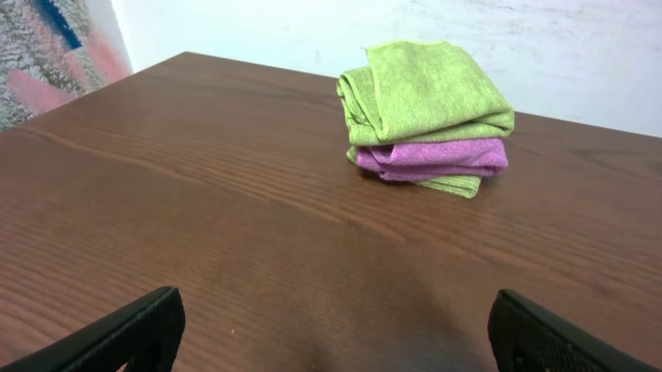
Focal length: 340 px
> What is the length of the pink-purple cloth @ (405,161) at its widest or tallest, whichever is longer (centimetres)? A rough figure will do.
Roughly 15 cm
